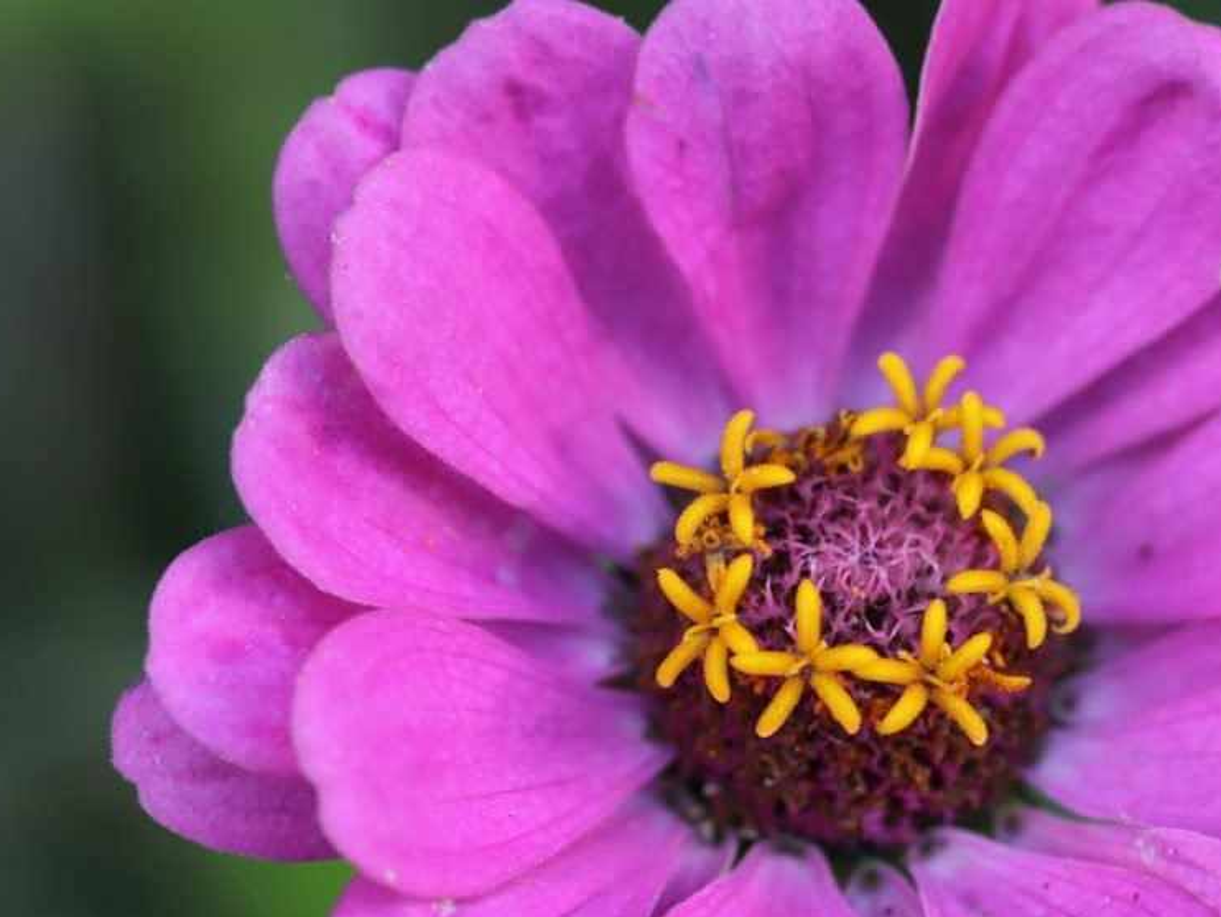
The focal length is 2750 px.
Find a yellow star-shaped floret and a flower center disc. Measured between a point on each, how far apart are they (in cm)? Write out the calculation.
Yellow star-shaped floret: pixel (938, 679), depth ≈ 11.7 cm
Flower center disc: pixel (869, 605), depth ≈ 12.0 cm
Difference in the image plane ≈ 0.4 cm
Depth difference = 12.0 - 11.7 = 0.3 cm
Straight-line distance = √(difference in the image plane² + depth difference²) = √(0.4² + 0.3²) = 0.5 cm
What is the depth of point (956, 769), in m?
0.122
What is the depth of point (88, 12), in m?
0.147
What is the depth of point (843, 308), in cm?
12.8
